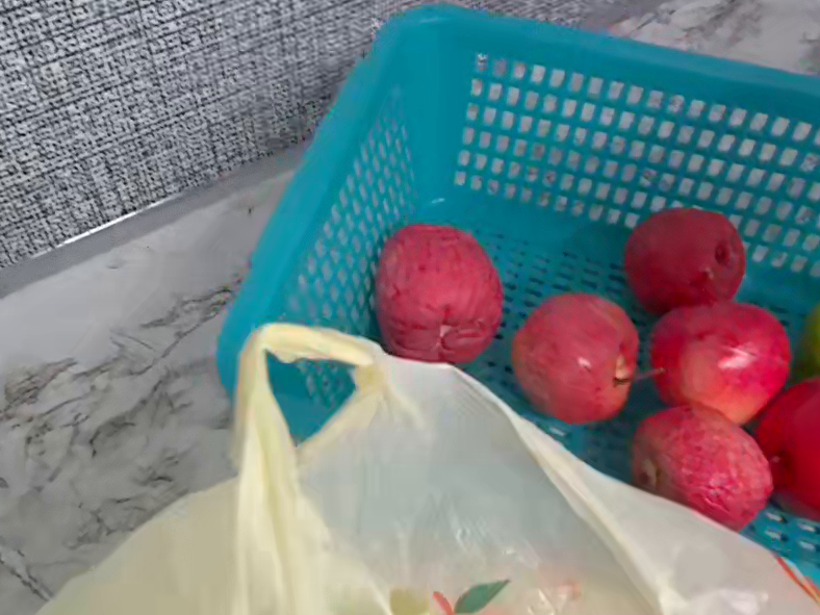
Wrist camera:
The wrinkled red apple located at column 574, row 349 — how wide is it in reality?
5.7cm.
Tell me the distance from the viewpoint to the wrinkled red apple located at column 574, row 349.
33.0cm.
